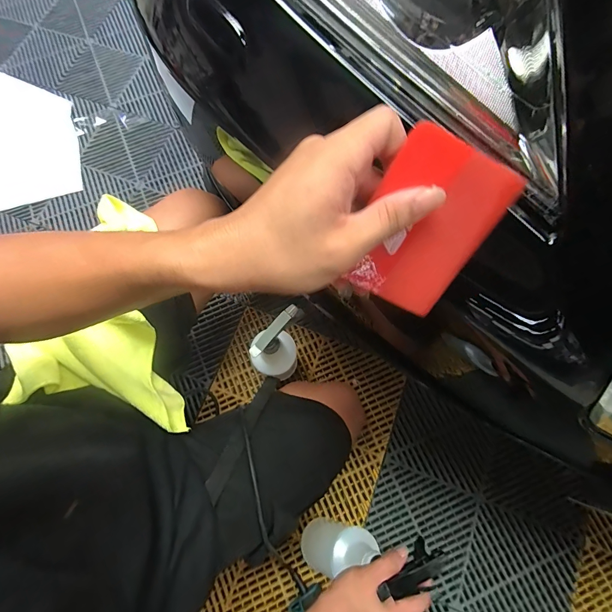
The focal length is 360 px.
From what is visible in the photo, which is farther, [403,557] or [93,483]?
[403,557]

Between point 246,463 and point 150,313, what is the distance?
249 mm

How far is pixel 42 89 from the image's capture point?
0.975 m

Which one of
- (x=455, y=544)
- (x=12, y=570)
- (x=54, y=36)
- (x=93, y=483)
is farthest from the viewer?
(x=54, y=36)

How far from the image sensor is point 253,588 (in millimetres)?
693

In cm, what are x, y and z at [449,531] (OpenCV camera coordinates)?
(27.9, 43.9, 72.3)

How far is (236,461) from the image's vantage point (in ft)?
1.641

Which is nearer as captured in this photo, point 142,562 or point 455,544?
point 142,562

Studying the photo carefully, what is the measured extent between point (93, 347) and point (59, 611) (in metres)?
0.262

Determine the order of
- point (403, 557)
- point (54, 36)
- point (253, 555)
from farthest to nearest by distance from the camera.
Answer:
point (54, 36), point (253, 555), point (403, 557)

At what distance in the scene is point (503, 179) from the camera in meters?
0.210

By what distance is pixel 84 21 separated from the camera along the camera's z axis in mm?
1065

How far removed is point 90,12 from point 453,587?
5.845 ft

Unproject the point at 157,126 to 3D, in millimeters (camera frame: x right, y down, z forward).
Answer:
(-419, -506, 982)

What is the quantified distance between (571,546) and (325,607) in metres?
0.571

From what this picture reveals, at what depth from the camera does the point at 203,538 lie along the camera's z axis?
42.8 centimetres

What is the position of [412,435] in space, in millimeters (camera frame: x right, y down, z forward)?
(226, 276, 787)

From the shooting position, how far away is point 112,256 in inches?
8.81

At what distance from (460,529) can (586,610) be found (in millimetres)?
252

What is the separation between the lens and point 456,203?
0.217m

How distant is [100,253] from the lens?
0.228 metres

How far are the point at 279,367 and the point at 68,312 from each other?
42.1cm

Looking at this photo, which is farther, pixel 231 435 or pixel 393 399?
pixel 393 399
